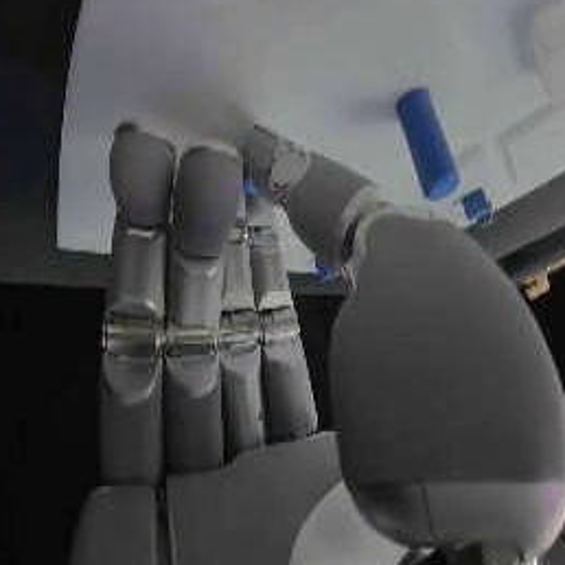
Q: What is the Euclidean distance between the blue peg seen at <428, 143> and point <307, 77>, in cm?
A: Around 5.3 centimeters
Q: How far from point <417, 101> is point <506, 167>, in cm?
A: Around 16.3 centimeters
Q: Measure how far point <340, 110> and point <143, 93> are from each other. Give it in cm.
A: Around 8.6 centimeters
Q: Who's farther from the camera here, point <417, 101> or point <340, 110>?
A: Point <340, 110>
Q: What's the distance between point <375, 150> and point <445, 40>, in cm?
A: Around 6.6 centimeters
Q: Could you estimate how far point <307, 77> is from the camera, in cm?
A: Around 10.7 centimeters
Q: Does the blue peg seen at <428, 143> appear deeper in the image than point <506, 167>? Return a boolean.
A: False
